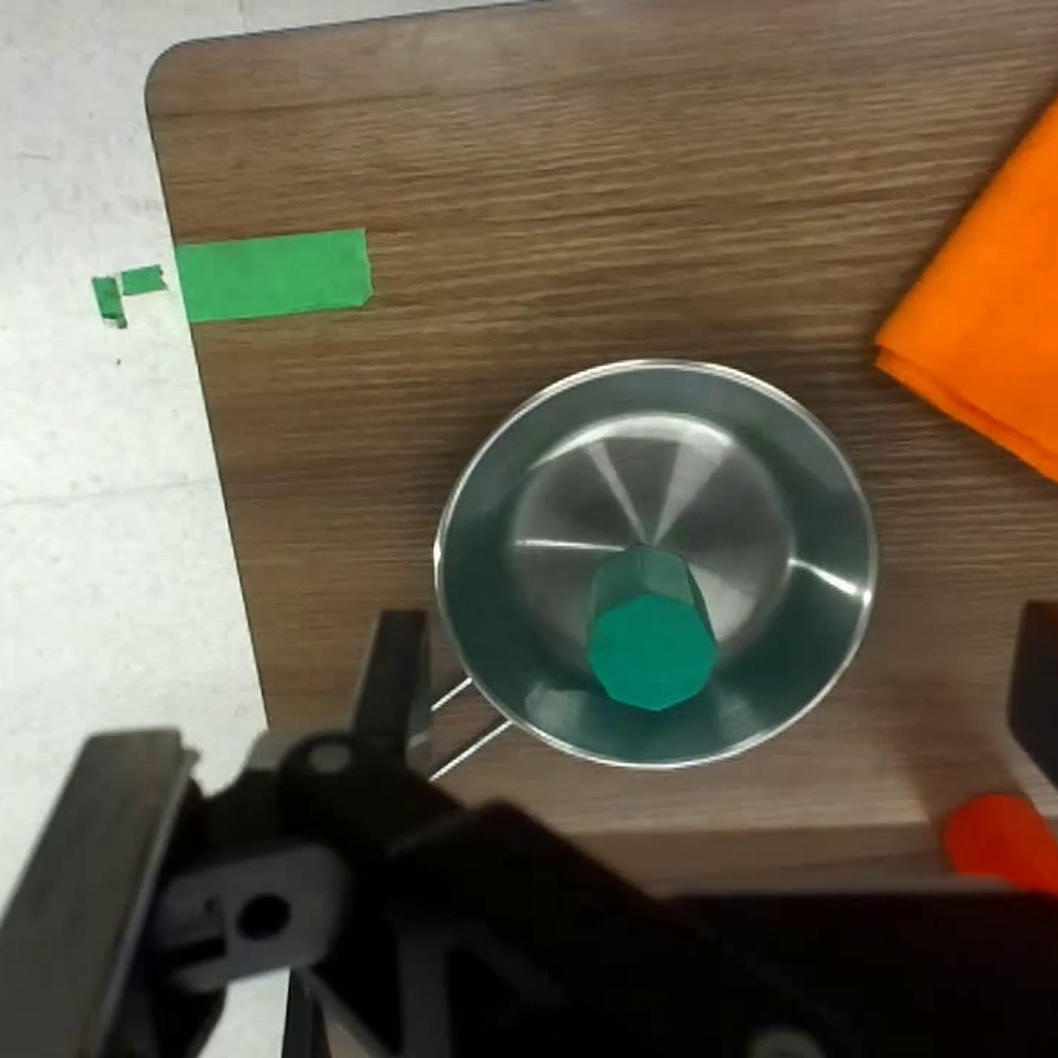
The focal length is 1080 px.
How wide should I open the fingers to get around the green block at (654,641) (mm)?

36 millimetres

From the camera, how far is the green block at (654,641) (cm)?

31.4 centimetres

